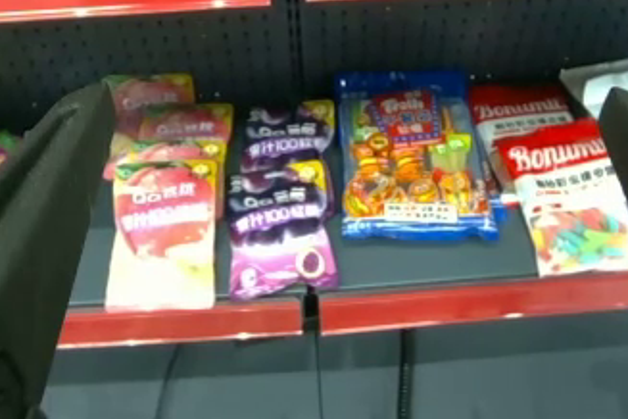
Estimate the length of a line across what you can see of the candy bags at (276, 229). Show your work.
Real span ≈ 10.1 cm
Edges: (230, 235), (322, 225)
Span in pixels = √((322 − 230)² + (235 − 225)²) = 93 px
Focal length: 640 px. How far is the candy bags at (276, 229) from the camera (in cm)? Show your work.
Depth = focal length × real span ÷ span in pixels = 640 × 10.1 ÷ 93 = 69.5 cm
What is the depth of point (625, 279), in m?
0.671
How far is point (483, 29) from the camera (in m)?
0.823
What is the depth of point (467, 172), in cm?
72.6
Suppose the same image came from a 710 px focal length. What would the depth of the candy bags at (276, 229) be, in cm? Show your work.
Depth = focal length × real span ÷ span in pixels = 710 × 10.1 ÷ 93 = 77.1 cm
